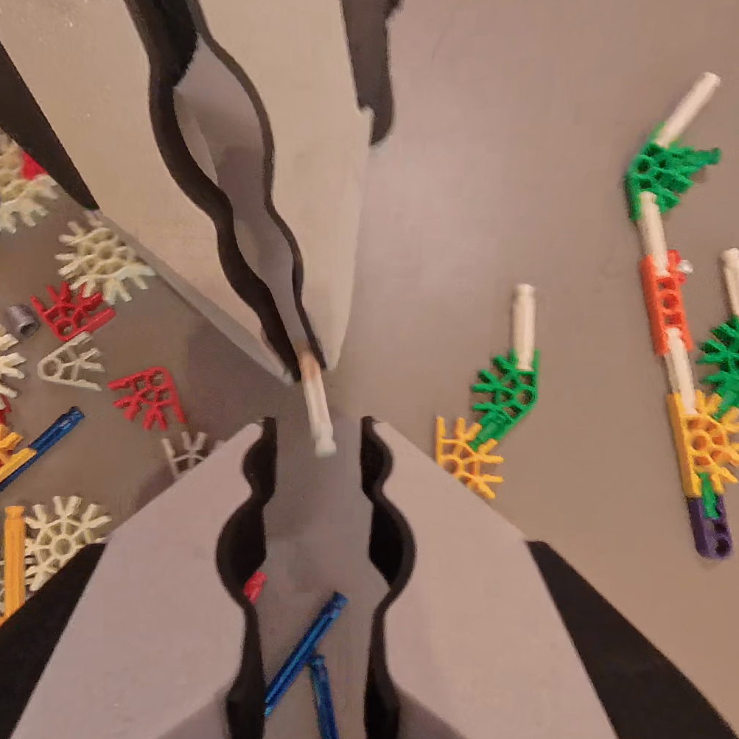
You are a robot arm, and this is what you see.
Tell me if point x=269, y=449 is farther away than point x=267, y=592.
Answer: No
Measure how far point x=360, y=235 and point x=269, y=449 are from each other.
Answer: Approximately 138 millimeters
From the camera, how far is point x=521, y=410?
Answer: Approximately 227 millimeters
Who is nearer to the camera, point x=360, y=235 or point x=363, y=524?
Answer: Point x=363, y=524
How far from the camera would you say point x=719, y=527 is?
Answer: Approximately 219 millimeters
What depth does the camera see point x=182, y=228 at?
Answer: Approximately 137 millimeters
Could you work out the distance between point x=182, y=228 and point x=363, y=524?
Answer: Approximately 125 millimeters
